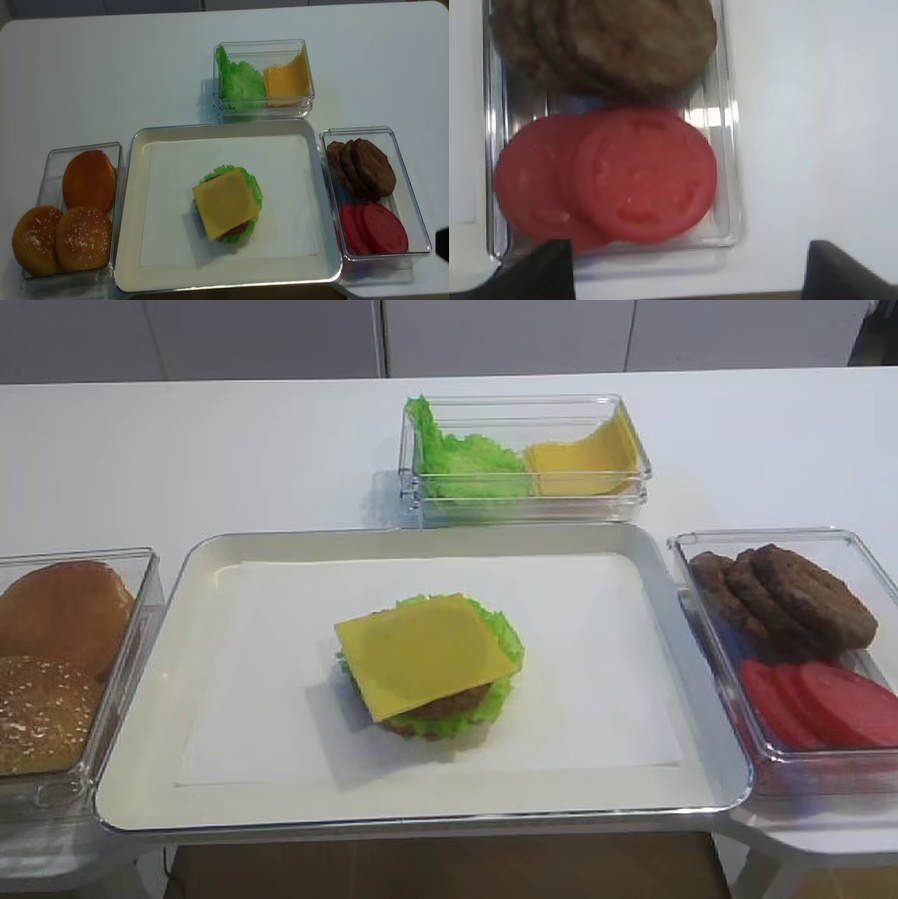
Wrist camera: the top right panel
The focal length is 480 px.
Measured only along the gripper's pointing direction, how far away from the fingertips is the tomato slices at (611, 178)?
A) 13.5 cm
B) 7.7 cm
A)
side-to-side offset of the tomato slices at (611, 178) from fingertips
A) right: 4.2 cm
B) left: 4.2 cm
B)
